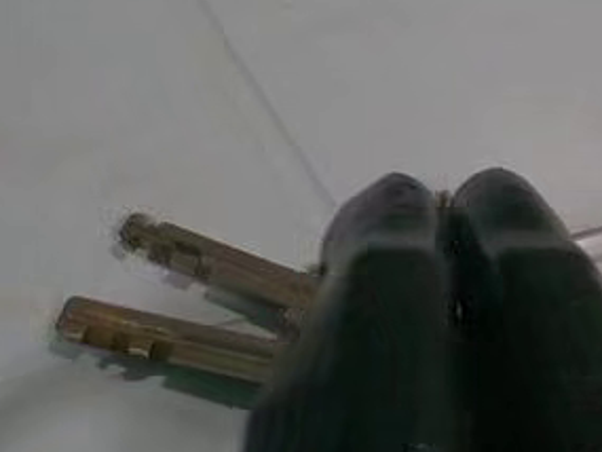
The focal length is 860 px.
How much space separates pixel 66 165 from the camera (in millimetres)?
139

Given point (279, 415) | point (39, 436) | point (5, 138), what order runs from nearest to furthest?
point (279, 415), point (39, 436), point (5, 138)

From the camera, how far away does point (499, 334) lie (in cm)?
7.1

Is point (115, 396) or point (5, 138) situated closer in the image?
point (115, 396)

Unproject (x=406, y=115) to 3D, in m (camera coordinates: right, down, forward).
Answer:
(0.018, -0.019, 0.144)

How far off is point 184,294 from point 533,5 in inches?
3.63

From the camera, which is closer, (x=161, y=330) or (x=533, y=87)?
(x=161, y=330)

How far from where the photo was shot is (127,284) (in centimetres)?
12.3

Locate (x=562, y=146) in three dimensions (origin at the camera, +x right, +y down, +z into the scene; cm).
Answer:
(4.3, -1.3, 13.9)

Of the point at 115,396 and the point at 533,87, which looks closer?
the point at 115,396

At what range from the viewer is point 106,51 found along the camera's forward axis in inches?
6.21

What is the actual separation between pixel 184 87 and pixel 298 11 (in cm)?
3.0

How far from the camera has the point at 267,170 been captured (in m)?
0.137

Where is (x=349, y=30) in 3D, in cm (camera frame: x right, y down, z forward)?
(0.9, -3.7, 16.0)

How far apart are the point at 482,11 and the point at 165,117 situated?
0.212ft

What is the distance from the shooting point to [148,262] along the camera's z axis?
125mm

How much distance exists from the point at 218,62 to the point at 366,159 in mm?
36

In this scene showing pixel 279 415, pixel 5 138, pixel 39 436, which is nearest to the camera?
pixel 279 415

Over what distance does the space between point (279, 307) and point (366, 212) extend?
23mm

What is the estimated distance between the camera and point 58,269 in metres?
0.125

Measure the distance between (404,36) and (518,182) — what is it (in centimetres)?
5.8

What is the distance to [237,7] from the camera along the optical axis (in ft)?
0.544

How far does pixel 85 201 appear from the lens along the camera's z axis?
5.26 inches
